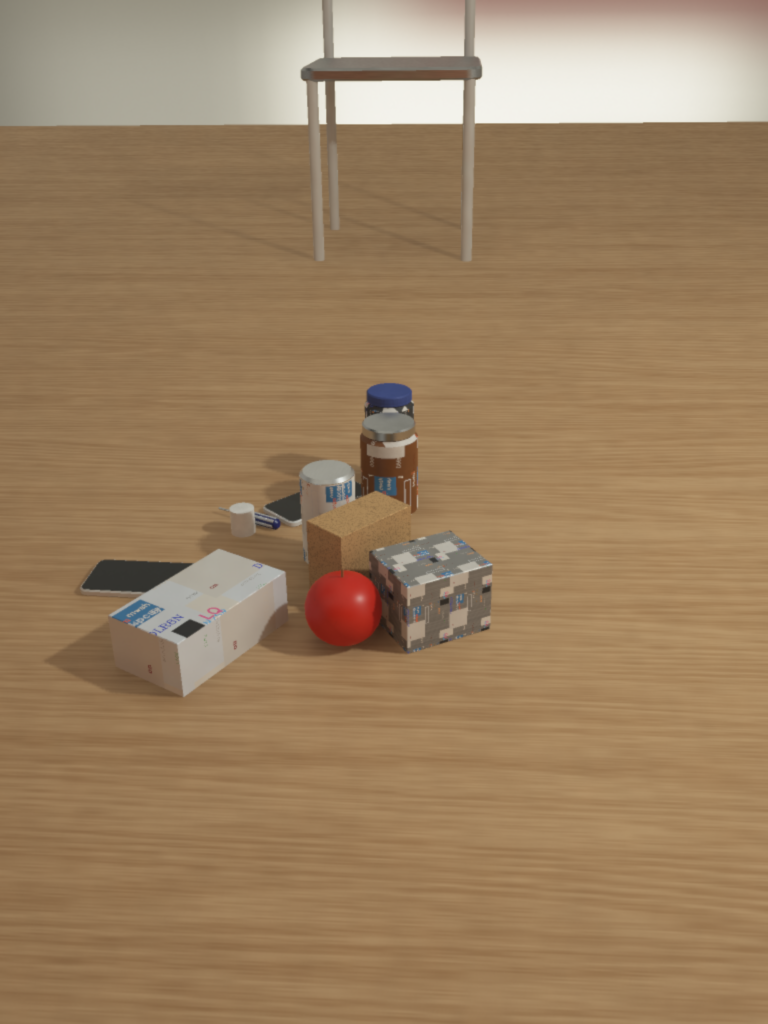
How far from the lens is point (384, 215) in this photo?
3230mm

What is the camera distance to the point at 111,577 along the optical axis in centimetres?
125.5

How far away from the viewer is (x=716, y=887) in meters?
0.826

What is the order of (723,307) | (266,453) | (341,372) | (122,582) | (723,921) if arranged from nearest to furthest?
(723,921), (122,582), (266,453), (341,372), (723,307)

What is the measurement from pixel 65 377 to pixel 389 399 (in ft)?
2.599

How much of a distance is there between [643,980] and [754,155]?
4.111m

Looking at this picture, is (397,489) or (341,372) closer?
(397,489)

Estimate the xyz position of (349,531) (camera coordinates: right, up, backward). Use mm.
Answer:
(-38, -22, -1162)

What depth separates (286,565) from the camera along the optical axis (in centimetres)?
129.2

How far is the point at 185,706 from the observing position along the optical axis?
104.2 cm

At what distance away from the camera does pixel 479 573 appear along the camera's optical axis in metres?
1.118

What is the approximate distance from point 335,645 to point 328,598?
0.195ft

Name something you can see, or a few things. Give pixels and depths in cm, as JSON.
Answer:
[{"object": "cylinder", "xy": [242, 519], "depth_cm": 134.8}]

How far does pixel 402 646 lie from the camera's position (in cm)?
112.5

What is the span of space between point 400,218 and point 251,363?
4.533 ft

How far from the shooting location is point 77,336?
215.1 centimetres

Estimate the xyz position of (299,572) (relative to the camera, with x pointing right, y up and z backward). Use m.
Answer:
(-0.103, -0.074, -1.276)

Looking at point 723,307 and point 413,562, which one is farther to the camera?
point 723,307
